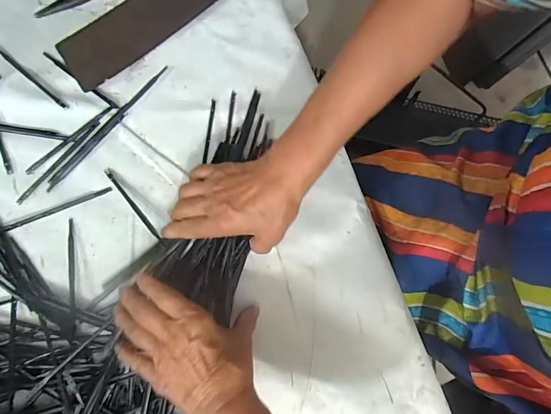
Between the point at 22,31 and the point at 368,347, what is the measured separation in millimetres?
586

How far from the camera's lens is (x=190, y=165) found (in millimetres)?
462

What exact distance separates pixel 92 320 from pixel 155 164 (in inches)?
7.58

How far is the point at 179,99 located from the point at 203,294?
0.818 feet

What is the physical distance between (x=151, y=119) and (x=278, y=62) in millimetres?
179

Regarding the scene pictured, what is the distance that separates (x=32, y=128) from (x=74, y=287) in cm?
21.2

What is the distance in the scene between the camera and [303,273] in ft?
1.407

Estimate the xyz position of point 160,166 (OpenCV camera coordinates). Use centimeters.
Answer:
(-14.1, -5.0, 45.9)

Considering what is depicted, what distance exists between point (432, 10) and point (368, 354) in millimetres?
329

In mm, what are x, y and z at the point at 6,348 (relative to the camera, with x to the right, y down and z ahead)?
(-292, 153, 399)

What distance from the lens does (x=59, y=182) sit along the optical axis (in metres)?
0.452

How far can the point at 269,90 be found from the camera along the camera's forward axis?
482 mm

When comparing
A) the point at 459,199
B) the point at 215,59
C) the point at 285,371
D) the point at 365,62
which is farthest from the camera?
the point at 215,59

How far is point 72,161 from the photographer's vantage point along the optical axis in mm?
458

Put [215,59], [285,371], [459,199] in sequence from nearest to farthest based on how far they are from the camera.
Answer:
[285,371] < [459,199] < [215,59]

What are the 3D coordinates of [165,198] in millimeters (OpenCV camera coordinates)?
(-133, -10, 451)

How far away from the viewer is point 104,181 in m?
0.450

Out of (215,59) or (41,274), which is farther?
(215,59)

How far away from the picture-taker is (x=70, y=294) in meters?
0.421

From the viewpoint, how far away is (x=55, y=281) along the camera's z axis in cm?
42.4

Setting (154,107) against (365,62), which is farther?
(154,107)

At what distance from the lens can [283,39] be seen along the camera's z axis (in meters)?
0.498

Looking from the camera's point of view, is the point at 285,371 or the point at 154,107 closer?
the point at 285,371
